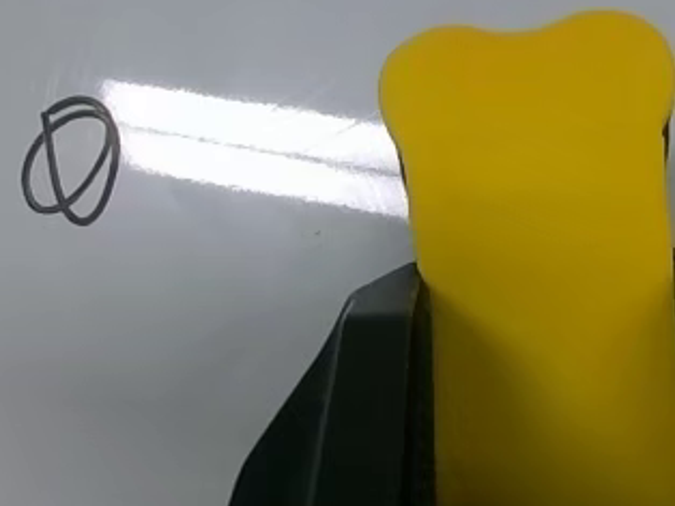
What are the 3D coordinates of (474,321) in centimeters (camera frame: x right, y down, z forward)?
(1.5, 0.7, 9.0)

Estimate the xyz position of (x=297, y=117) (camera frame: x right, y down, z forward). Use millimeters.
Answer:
(-6, -23, 144)

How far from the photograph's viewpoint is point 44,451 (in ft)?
0.502

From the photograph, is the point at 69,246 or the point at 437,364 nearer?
the point at 437,364

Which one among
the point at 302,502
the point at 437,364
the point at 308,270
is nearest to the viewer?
the point at 302,502

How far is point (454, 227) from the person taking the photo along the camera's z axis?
92mm

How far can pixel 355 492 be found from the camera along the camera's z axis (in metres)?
0.064

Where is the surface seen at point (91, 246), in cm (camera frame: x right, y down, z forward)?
(-4.2, -0.1, 15.4)

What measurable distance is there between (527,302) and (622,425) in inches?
0.63

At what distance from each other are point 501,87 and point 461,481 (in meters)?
0.044

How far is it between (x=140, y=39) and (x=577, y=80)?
9.0cm

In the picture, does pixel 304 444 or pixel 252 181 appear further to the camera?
pixel 252 181

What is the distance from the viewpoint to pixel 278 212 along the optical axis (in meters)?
0.143

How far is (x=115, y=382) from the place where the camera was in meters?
0.150

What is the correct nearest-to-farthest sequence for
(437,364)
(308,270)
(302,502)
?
(302,502), (437,364), (308,270)

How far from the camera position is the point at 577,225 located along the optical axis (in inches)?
3.50

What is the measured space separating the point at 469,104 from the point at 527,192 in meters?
0.013

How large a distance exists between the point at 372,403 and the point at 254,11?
0.322 ft

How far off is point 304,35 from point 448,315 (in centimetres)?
7.3

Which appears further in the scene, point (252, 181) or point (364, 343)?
point (252, 181)

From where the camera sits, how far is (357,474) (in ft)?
0.215

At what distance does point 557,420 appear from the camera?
8.7 cm

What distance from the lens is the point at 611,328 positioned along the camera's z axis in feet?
0.282
